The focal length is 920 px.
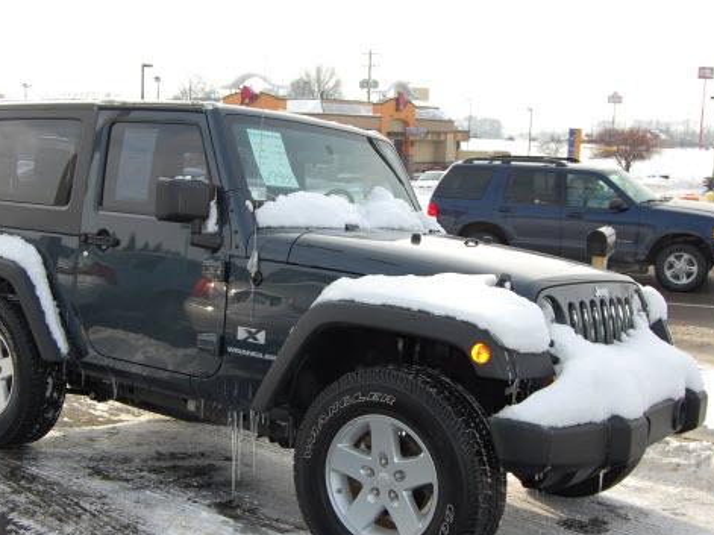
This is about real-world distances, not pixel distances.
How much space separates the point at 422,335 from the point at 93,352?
2.08 metres

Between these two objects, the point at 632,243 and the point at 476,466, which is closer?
the point at 476,466

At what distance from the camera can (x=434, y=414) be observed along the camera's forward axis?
3.41 m

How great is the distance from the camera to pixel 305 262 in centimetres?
403

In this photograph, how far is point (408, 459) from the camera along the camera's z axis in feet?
11.7

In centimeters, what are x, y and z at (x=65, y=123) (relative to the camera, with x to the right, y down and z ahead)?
(-158, -78, 498)

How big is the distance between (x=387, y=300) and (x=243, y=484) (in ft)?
5.76

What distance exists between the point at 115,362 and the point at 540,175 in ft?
32.1

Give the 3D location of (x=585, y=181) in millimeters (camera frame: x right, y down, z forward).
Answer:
(3264, -1233, 13332)

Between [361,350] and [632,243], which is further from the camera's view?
[632,243]

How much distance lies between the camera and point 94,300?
4.73m

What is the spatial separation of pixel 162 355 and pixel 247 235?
2.54 feet

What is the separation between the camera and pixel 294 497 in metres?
4.69

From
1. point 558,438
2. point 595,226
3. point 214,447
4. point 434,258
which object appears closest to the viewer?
point 558,438

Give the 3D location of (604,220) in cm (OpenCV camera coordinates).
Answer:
(349, -66, 1322)

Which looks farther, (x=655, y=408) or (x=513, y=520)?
(x=513, y=520)

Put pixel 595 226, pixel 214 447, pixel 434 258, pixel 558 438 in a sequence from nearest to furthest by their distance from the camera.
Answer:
pixel 558 438 → pixel 434 258 → pixel 214 447 → pixel 595 226

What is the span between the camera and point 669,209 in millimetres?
13327

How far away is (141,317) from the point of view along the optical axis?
453cm

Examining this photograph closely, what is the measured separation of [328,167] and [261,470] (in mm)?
1717

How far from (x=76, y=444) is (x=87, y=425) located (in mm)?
474

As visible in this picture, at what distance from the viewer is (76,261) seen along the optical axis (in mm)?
4801

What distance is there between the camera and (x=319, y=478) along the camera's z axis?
12.2ft
